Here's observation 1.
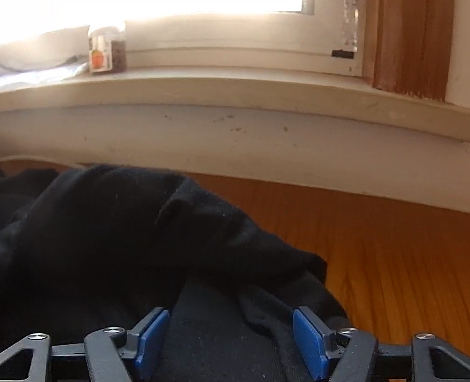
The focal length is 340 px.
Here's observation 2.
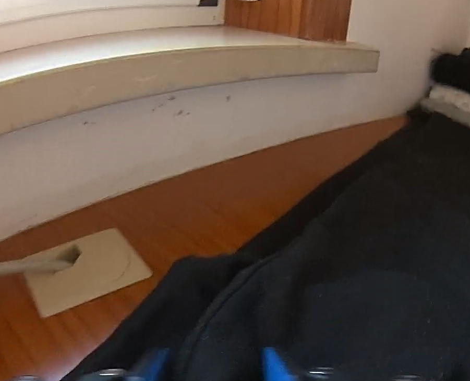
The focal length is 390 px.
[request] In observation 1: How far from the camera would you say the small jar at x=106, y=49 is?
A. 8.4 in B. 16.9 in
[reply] B
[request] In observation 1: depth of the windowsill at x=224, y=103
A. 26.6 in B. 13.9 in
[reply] B
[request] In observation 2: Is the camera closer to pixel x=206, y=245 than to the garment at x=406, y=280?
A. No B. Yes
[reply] A
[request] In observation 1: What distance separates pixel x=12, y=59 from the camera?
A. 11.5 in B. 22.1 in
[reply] B
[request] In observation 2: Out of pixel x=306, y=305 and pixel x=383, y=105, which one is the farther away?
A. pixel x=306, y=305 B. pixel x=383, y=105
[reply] B
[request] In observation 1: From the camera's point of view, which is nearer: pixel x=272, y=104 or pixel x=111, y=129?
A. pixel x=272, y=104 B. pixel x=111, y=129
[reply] A
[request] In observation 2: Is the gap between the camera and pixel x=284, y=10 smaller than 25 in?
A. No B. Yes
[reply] B
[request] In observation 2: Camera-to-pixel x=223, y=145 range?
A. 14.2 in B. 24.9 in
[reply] A
